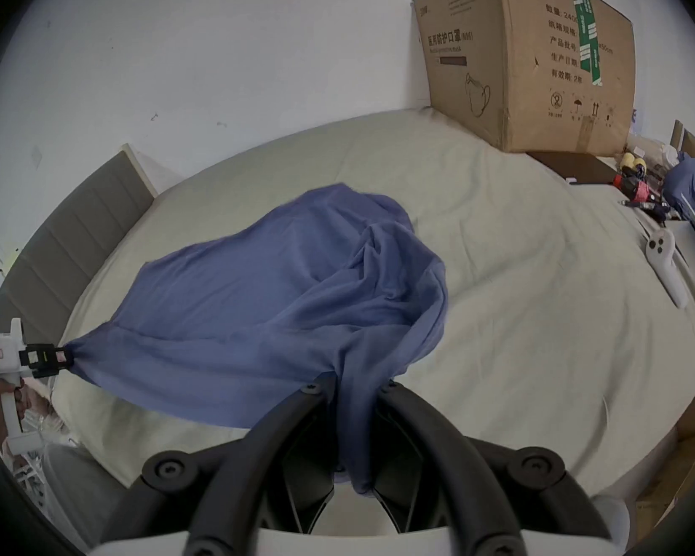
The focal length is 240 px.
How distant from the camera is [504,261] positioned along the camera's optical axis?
9.75 inches

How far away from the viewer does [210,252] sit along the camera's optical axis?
389 mm

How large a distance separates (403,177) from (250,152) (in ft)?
2.56

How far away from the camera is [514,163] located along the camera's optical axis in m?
0.38

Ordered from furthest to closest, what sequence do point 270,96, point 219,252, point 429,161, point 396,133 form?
point 270,96 → point 396,133 → point 429,161 → point 219,252

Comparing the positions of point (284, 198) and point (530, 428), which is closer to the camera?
point (530, 428)

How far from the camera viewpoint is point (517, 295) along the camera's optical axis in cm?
21.7

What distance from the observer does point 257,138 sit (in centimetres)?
92.7

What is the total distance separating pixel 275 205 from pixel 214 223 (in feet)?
0.55

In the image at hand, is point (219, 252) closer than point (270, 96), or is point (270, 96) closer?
point (219, 252)

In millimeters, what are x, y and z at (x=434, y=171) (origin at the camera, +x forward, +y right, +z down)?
(410, 167, -204)

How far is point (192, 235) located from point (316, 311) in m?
0.44

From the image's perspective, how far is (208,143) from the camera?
0.91 m

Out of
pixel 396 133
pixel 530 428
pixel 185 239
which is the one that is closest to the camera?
pixel 530 428

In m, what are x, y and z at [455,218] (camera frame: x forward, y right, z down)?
(0.313, 0.154, -0.084)

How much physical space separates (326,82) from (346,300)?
97.8 cm

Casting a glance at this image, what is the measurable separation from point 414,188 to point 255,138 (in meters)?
0.90

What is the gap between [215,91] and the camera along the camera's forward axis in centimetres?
72.9

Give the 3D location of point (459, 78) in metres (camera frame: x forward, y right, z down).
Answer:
(0.491, 0.329, -0.587)

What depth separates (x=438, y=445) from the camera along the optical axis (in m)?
0.05

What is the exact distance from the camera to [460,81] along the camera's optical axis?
49.4cm

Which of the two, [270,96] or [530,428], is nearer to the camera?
[530,428]

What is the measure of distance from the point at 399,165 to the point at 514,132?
11.63 inches
